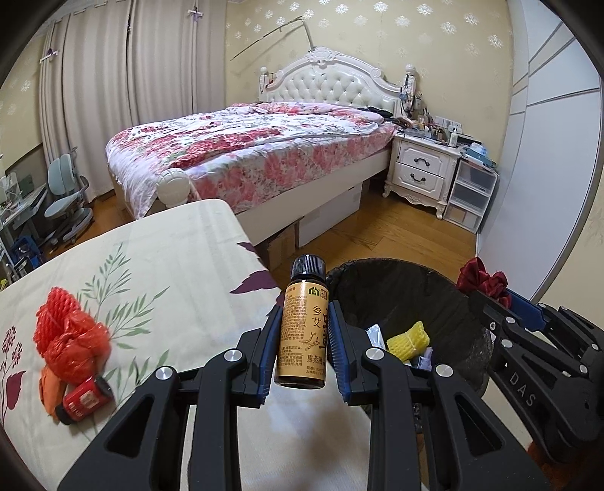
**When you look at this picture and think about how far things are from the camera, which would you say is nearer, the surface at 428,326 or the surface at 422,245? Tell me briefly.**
Closer: the surface at 428,326

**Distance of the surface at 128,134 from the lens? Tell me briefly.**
The surface at 128,134 sits about 1.22 metres away.

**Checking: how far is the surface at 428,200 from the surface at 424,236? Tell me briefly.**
Best guess: 0.38 metres.

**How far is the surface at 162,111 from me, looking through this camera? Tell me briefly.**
Looks like 1.98 metres.

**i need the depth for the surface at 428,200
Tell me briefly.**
The surface at 428,200 sits about 1.57 metres away.

